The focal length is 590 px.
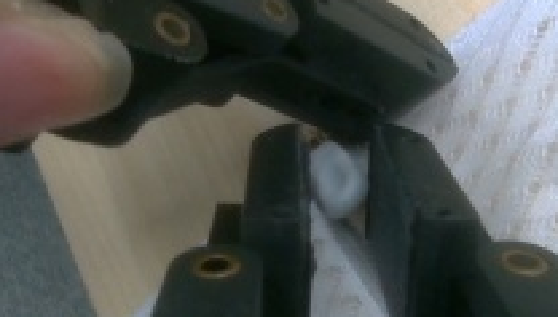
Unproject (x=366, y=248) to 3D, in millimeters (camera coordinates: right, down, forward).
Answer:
(18, 18, 122)

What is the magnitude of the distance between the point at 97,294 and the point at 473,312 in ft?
0.358

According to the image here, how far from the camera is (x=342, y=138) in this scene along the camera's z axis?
11.7cm

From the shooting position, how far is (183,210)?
15.2 cm

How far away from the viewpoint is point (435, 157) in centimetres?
10.2

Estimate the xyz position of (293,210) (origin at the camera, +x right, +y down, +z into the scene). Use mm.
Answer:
(2, 8, 92)

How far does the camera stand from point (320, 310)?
0.122 meters

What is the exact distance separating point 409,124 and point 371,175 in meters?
0.022

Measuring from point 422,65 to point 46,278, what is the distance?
1.042m

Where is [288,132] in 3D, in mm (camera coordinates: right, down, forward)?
(2, -5, 118)

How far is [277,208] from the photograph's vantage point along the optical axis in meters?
0.092

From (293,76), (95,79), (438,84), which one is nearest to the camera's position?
(95,79)

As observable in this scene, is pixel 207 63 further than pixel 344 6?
No

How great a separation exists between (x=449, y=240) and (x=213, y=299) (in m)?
0.034

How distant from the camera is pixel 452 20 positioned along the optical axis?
13.0cm

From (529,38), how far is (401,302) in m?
0.064

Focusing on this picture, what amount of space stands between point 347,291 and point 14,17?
89 millimetres

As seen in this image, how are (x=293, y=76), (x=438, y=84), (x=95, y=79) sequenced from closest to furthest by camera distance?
(x=95, y=79), (x=293, y=76), (x=438, y=84)

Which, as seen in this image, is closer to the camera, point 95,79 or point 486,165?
point 95,79

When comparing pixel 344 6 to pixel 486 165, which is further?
pixel 486 165

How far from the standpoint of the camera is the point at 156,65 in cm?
6.1

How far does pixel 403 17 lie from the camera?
112mm

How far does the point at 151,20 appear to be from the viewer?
0.062 m
